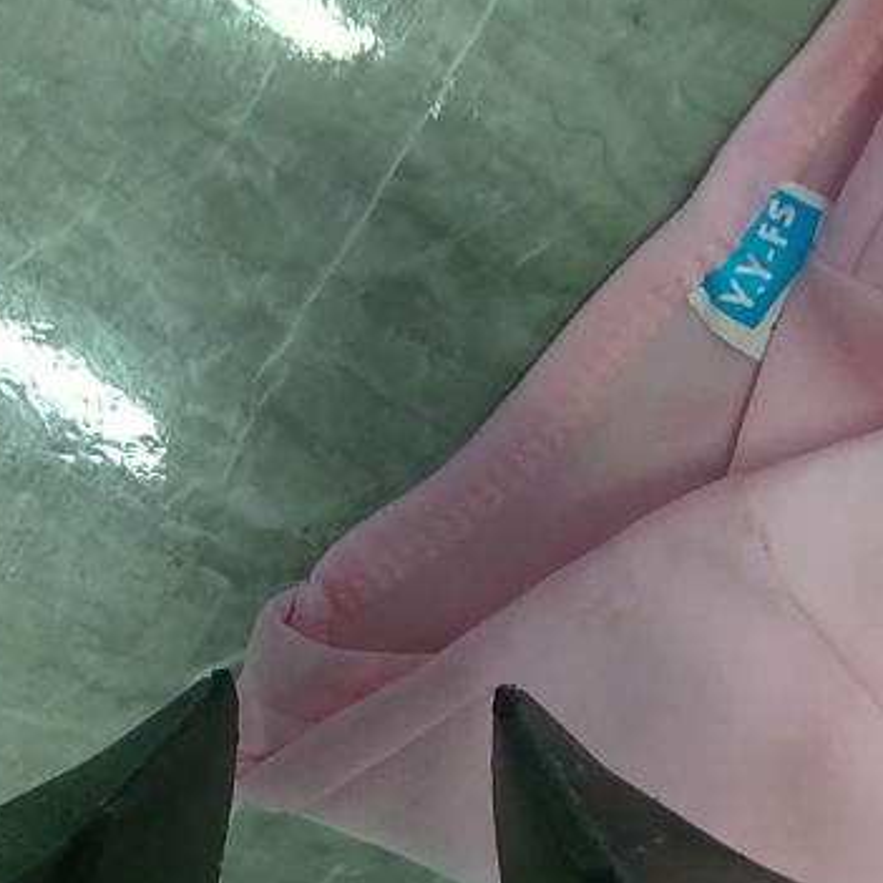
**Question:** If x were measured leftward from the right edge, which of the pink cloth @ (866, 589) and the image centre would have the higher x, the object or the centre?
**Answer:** the centre

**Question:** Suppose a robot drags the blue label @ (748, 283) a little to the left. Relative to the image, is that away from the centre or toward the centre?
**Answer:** toward the centre

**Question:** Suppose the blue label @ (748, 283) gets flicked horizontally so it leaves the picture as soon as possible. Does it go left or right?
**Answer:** right

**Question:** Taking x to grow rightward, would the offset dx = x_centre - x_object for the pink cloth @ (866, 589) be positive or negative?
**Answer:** negative

